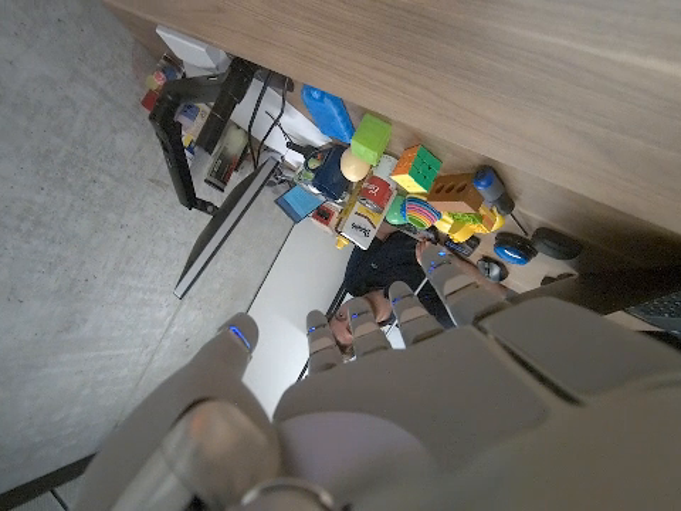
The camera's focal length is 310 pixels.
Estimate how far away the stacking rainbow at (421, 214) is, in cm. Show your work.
True span ≈ 7.2 cm
Edges: (404, 201), (432, 223)
Apparent span = √((432 - 404)² + (223 - 201)²) = 36 px
Distance = focal length × true span / apparent span = 310 × 7.2 / 36 = 62.0 cm
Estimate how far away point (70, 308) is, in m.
1.12
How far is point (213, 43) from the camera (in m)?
0.53
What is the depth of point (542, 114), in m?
0.29
